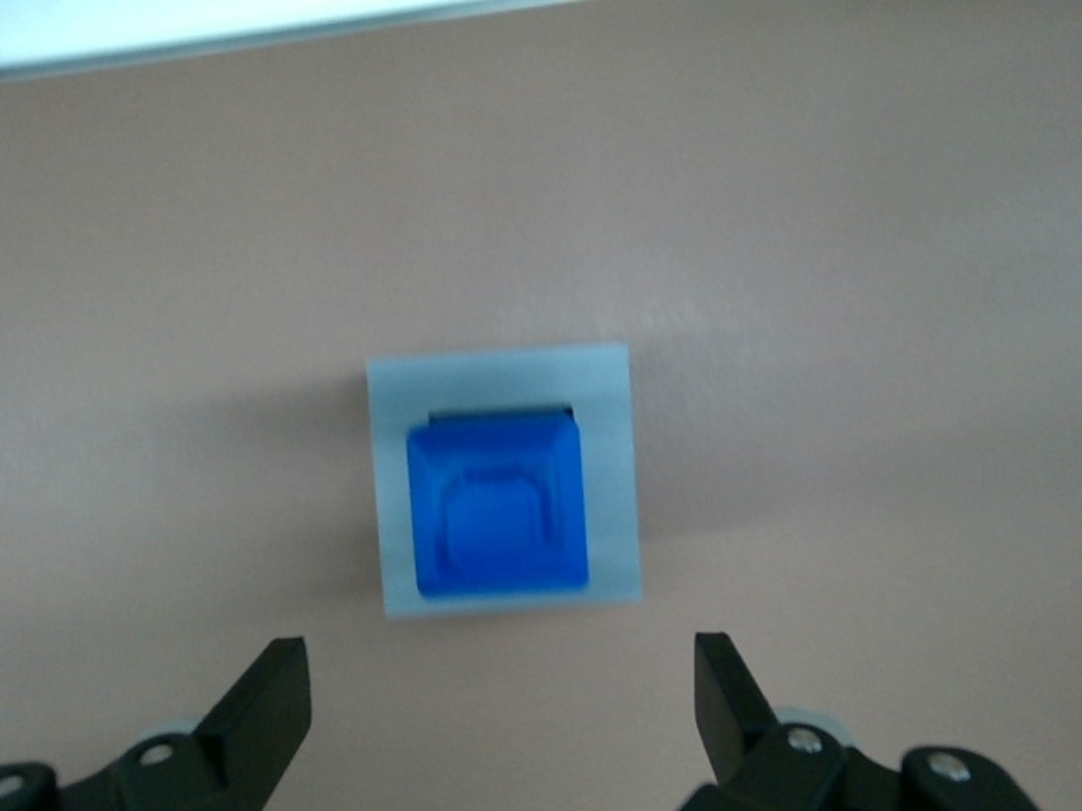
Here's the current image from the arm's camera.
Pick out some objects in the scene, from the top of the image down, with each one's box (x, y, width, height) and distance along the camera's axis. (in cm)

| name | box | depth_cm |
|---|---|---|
| light blue square frame | [367, 343, 275, 274] | 22.5 |
| blue plastic block | [407, 411, 181, 187] | 17.0 |

